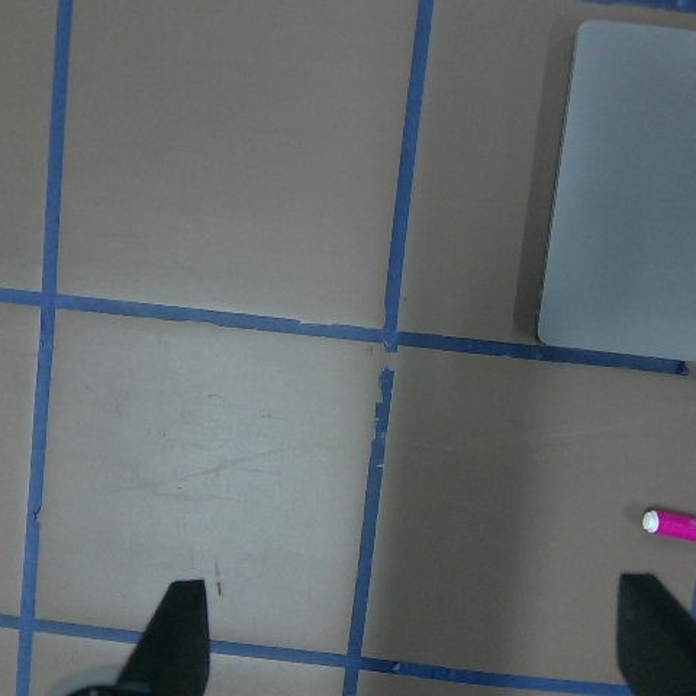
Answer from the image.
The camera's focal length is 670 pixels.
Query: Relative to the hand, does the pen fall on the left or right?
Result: Right!
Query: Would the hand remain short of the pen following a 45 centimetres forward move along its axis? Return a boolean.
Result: False
